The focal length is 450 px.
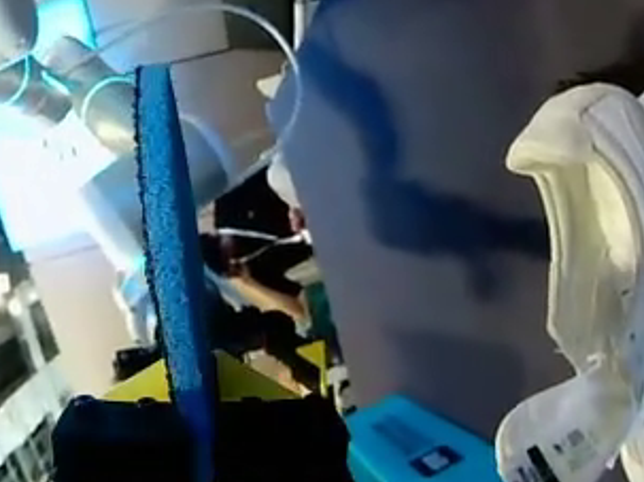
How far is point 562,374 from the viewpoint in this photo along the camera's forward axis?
0.376m

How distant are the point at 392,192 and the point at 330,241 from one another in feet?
1.092

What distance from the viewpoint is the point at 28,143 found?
153.0 centimetres

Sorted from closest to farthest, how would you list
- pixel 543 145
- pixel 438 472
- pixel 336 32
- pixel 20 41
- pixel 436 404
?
pixel 543 145
pixel 20 41
pixel 438 472
pixel 336 32
pixel 436 404

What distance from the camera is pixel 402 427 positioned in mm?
647

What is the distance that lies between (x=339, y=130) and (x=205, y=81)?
152.6 centimetres

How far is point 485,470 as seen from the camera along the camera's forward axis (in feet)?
1.513

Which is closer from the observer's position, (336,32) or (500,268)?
(500,268)

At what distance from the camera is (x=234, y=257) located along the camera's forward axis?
176.1cm

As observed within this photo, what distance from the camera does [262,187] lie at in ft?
5.586

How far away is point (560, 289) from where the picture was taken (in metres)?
0.242

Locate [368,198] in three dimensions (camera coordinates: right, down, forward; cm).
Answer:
(7.3, -6.3, 69.2)

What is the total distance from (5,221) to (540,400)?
196.3cm

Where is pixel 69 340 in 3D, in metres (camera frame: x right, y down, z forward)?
(-1.317, 0.582, 2.110)

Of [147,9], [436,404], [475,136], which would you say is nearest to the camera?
[475,136]

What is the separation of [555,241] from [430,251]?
0.318m

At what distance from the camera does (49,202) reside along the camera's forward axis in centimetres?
163.0

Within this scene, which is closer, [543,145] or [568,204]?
[543,145]

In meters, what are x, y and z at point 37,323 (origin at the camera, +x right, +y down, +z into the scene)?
(-4.677, 1.566, 6.430)

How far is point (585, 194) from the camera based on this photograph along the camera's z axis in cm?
24.6

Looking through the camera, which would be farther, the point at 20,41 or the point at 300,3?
the point at 300,3

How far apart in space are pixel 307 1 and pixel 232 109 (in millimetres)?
783

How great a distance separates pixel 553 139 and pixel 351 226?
600 millimetres
